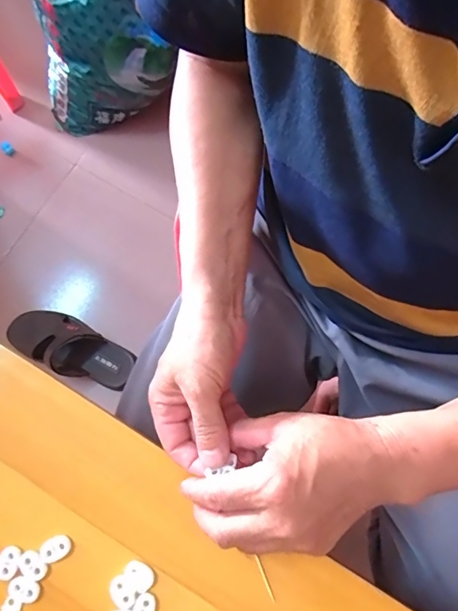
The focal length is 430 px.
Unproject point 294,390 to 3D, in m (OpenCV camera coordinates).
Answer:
(0.075, 0.097, 0.493)

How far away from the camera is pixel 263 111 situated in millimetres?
306

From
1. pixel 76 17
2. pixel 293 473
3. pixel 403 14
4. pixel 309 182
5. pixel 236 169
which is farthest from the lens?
pixel 76 17

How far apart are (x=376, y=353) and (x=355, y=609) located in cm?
22.4

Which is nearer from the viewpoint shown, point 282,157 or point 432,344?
point 282,157

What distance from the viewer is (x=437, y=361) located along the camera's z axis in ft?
1.440

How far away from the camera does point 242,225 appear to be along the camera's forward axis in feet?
1.193

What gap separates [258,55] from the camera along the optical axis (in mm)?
270

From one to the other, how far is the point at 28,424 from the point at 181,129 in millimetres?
283

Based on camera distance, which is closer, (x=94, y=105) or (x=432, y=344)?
(x=432, y=344)

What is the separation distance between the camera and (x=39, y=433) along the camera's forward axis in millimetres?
359

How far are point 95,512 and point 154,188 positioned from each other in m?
0.818

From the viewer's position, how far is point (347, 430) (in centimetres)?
29.6

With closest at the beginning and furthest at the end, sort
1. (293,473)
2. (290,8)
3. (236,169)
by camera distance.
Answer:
1. (290,8)
2. (293,473)
3. (236,169)

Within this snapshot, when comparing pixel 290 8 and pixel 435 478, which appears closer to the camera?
pixel 290 8

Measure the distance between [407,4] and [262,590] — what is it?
0.388 metres

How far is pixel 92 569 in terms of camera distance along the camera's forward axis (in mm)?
330

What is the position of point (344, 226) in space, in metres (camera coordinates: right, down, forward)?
(0.088, -0.061, 0.330)

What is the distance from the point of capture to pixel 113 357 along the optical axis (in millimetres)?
837

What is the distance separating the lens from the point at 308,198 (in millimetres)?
340

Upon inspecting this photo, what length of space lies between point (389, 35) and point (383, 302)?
0.217 metres

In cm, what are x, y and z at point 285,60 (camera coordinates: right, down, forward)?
(3.5, -14.9, 26.2)

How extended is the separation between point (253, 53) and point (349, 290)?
20.6cm
